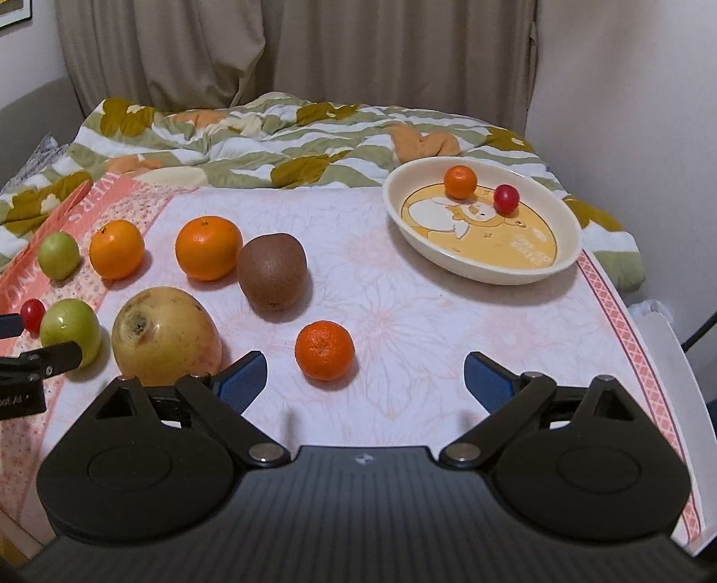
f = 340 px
Pushing the kiwi to the red grape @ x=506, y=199 moves it, in depth from the camera, farther
compared to the cream plate @ x=464, y=237, the big orange @ x=207, y=243 is more to the left in this shot.
The red grape sits, compared with the big orange @ x=207, y=243, to the right in the photo.
The kiwi sits, compared with the cream plate @ x=464, y=237, to the left in the photo.
